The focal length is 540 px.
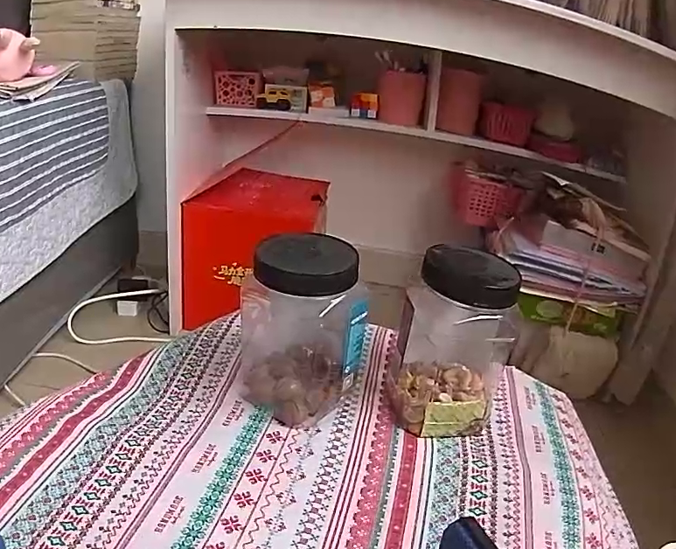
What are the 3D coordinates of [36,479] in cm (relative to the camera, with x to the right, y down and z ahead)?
(-25.3, 17.0, 37.8)

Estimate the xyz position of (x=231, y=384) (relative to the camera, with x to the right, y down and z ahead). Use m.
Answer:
(-0.112, 0.115, 0.548)

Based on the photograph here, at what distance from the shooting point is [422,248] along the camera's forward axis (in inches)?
56.52

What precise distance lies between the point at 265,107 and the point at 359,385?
79.3cm

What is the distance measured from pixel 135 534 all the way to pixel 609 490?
46.9 cm

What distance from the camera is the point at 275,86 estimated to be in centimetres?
115.3

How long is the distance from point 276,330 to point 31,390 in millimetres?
666

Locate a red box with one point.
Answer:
(248, 238)

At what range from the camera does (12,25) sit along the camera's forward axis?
961mm

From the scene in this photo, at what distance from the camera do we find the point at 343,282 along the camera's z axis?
1.508 feet

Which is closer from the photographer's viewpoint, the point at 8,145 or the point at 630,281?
the point at 8,145

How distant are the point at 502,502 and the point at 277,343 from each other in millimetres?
250

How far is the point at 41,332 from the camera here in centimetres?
92.3

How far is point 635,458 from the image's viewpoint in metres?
0.923

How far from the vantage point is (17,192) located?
2.552ft

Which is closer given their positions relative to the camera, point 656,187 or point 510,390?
point 510,390

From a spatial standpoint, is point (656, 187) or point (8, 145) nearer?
point (8, 145)

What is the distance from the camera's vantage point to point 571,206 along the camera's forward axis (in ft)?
3.299
